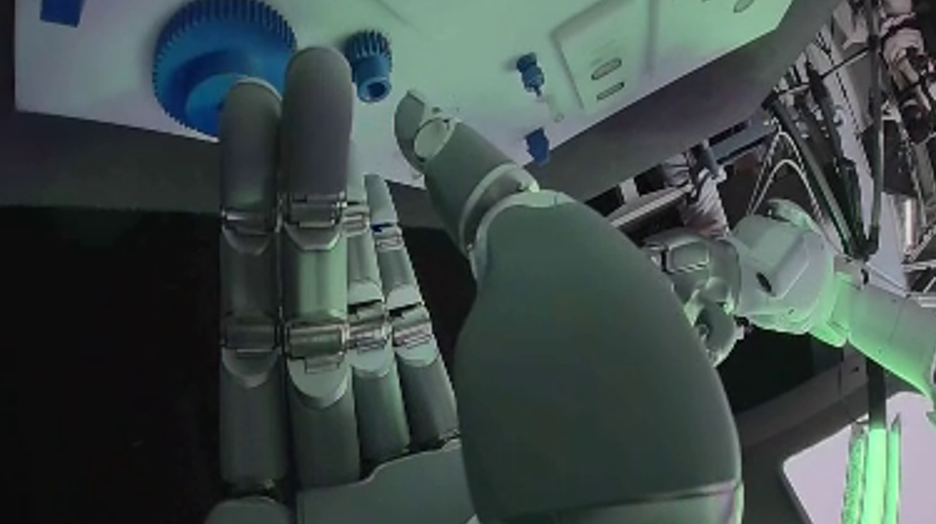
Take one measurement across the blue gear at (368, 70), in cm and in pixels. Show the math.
True size ~ 2.7 cm
Edges: (368, 31), (368, 101)
Size in pixels = 101 - 31 = 70 px
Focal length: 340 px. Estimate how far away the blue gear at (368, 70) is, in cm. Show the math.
Distance = focal length * true size / size in pixels = 340 * 2.7 / 70 = 13.1 cm
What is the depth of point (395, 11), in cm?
13.1
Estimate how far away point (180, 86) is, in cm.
9.6
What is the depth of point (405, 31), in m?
0.146
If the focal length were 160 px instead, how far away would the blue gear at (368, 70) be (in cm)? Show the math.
Distance = focal length * true size / size in pixels = 160 * 2.7 / 70 = 6.2 cm
